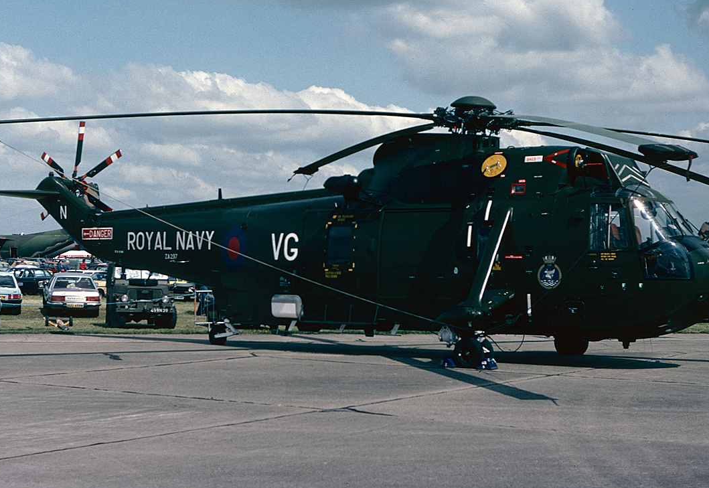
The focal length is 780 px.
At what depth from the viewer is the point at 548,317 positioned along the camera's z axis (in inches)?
563

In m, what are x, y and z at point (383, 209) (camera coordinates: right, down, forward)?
(0.59, -0.70, 16.01)

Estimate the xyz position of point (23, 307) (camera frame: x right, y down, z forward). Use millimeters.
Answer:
(-16164, 3108, 38299)

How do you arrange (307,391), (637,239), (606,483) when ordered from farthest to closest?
(637,239)
(307,391)
(606,483)

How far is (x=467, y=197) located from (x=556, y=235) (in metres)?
1.94

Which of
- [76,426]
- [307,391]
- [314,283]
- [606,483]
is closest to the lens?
[606,483]

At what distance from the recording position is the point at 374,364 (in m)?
15.1

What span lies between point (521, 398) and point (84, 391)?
6.26m

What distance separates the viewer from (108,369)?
14.0m

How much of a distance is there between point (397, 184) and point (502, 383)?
5295mm

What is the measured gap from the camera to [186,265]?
18.9 metres

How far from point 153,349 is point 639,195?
11.0 meters

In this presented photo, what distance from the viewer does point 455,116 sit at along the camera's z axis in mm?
14088

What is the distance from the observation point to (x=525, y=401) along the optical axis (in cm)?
1042

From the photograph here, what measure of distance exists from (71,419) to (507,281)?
8279 mm

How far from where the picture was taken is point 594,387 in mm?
11755

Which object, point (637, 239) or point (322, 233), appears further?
point (322, 233)

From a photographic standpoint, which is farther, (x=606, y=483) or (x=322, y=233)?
(x=322, y=233)

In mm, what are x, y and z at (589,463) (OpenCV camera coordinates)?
(2058, 1923, 6835)

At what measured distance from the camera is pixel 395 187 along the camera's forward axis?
16.0 meters

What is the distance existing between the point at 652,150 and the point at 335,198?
7.68m

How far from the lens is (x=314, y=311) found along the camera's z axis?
16924 millimetres

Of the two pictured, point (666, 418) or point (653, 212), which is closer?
point (666, 418)
